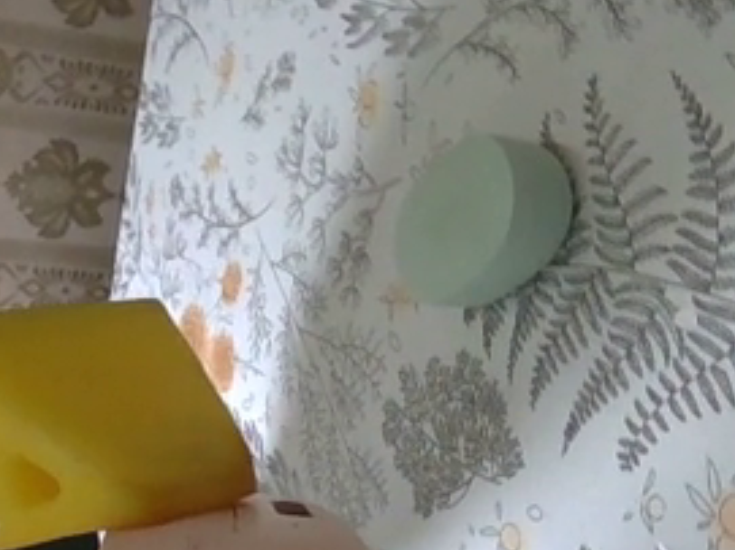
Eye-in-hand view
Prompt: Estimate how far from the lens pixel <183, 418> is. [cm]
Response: 10.2 centimeters

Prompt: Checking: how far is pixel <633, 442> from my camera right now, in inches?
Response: 10.9 inches

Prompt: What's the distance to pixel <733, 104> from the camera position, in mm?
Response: 261 millimeters

